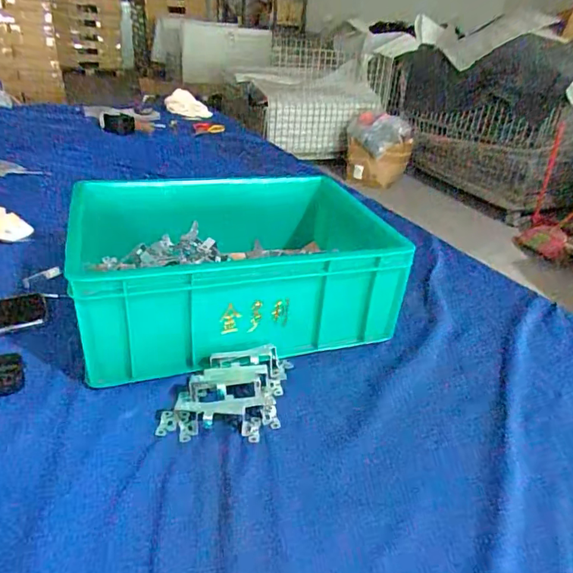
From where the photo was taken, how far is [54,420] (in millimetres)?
521

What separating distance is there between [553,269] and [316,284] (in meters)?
2.30

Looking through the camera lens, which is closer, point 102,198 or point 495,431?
point 495,431

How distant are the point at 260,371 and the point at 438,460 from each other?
8.52 inches

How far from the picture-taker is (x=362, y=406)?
0.57 meters

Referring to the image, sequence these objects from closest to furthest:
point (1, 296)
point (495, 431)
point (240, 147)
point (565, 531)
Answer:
point (565, 531)
point (495, 431)
point (1, 296)
point (240, 147)

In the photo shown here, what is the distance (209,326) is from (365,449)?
0.22 metres

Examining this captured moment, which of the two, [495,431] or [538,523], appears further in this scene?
[495,431]

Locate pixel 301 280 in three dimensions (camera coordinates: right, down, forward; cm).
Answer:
(1.9, -0.7, 56.1)

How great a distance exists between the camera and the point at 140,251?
67.0cm

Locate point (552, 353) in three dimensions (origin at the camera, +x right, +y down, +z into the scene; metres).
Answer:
(0.379, 0.095, 0.665)

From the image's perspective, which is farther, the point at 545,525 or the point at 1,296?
the point at 1,296

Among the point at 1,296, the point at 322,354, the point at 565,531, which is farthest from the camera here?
the point at 1,296

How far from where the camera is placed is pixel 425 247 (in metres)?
0.91

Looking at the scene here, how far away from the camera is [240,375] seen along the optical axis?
536mm

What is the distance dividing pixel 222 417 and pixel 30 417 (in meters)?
0.20

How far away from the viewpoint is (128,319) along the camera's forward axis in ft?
1.67

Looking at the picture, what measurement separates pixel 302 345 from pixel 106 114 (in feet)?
3.97

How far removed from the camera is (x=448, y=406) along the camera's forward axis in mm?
570

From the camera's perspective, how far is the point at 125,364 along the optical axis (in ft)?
1.77

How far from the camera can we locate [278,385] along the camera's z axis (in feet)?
1.85

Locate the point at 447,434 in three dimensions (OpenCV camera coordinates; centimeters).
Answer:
(18.3, 16.9, 53.9)

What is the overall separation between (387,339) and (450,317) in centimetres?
12.9
